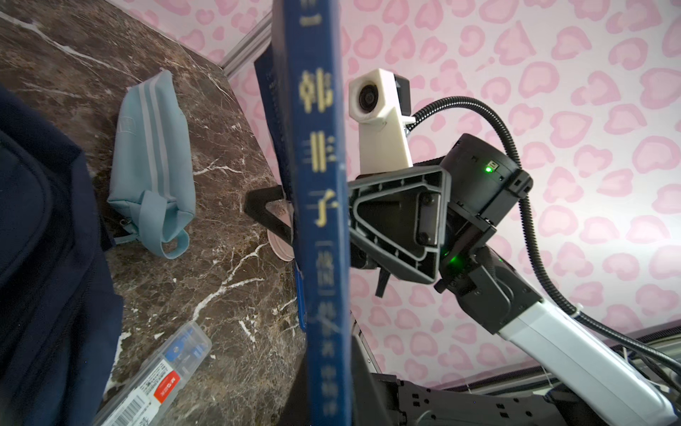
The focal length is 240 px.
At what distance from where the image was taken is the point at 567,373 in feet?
0.793

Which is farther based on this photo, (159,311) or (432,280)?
(159,311)

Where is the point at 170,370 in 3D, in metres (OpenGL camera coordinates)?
(-0.161, -0.148, -0.237)

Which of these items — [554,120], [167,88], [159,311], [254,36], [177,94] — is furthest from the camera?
[254,36]

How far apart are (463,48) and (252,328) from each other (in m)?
0.687

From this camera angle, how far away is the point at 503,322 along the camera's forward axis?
0.236 m

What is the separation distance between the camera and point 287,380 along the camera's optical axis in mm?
383

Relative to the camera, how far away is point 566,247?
20.95 inches

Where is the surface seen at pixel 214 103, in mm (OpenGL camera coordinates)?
(-268, 234, -544)

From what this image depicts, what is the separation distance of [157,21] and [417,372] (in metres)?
1.008

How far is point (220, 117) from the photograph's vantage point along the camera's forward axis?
1.757 feet

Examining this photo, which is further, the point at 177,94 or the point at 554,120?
the point at 554,120

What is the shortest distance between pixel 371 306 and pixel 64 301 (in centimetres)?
62.5

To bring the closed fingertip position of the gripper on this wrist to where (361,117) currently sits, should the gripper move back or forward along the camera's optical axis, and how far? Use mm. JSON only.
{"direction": "forward", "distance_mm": 94}

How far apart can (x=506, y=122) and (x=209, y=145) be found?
64.0 centimetres

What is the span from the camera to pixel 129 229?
0.875 ft

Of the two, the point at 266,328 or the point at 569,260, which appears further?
the point at 569,260

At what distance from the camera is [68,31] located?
1.042 feet

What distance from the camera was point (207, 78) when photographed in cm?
56.1

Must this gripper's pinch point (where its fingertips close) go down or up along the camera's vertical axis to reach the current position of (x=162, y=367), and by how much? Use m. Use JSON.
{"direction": "down", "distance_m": 0.091}

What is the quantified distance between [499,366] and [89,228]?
0.814m

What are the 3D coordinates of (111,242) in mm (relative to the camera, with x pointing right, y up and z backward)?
(-220, -28, -238)

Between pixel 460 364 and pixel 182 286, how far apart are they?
68.2cm

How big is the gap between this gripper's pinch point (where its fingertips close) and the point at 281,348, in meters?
0.358

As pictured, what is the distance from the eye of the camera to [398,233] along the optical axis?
0.152 metres

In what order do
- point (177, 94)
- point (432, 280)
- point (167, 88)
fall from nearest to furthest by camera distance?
point (432, 280)
point (167, 88)
point (177, 94)

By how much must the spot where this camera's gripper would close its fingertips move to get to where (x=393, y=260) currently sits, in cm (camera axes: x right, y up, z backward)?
(3.7, 2.4, -4.7)
